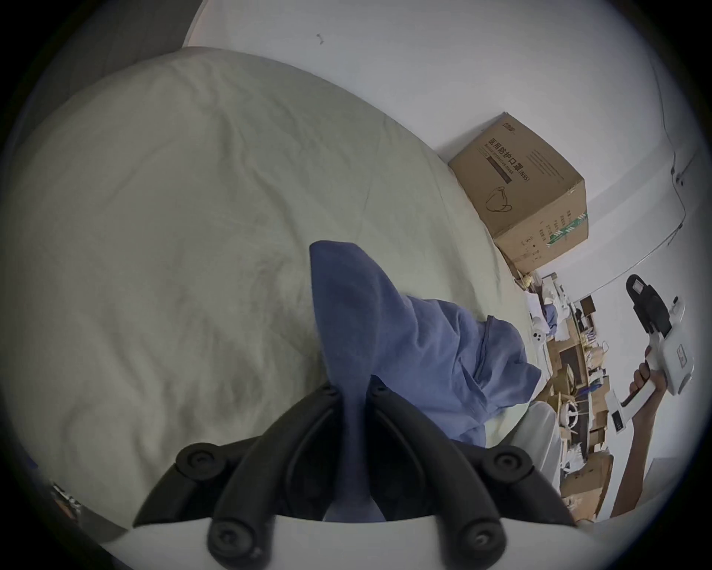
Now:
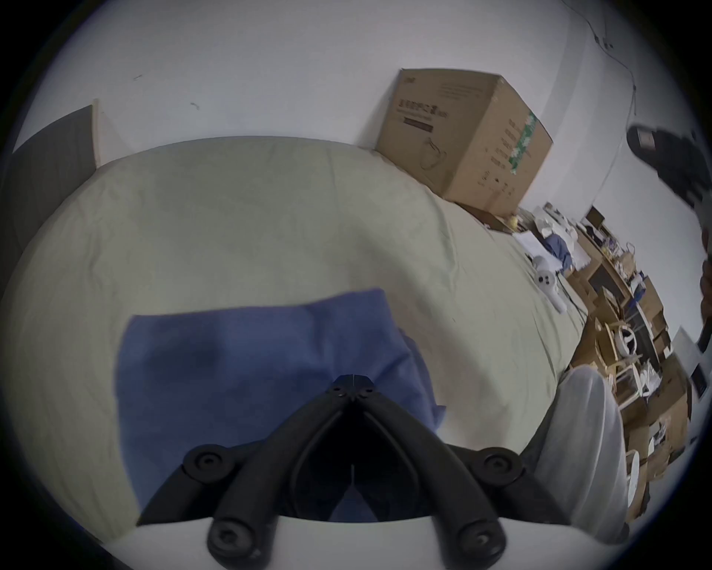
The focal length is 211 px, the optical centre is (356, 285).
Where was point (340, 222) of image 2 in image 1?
[455, 242]
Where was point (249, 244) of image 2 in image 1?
[417, 235]
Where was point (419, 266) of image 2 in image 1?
[489, 296]
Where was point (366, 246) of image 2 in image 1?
[469, 269]
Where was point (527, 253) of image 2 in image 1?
[530, 310]
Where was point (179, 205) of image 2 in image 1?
[341, 151]
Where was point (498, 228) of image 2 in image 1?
[517, 281]
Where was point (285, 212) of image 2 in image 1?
[426, 214]
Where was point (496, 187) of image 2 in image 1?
[530, 250]
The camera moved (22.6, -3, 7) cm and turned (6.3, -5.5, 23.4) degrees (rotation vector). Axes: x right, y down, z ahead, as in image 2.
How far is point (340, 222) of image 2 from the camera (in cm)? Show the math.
Same point in image 1: (455, 242)
Lens distortion: too large to triangulate
Estimated depth ≈ 32.8 cm
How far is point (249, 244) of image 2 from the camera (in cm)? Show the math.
Same point in image 1: (417, 235)
Lens distortion: too large to triangulate
Estimated depth ≈ 24.0 cm
